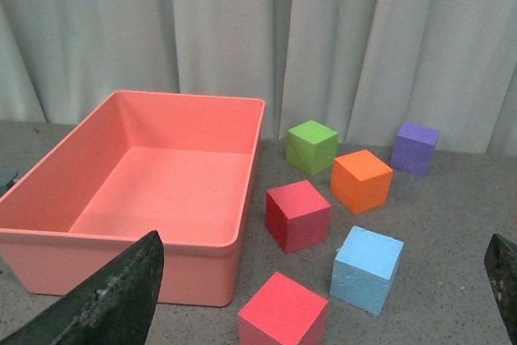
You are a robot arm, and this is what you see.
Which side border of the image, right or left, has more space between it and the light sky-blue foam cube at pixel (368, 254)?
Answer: Left
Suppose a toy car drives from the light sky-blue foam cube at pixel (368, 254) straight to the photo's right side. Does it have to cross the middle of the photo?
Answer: No
